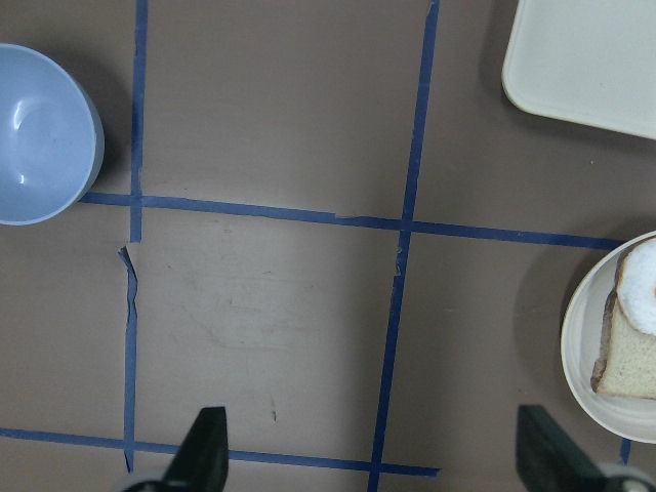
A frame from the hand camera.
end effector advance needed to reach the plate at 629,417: 26.9 cm
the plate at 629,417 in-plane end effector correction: right: 26.3 cm; down: 13.1 cm
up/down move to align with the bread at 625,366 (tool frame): down: 7.8 cm
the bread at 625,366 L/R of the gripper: right
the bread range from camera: 42.5 cm
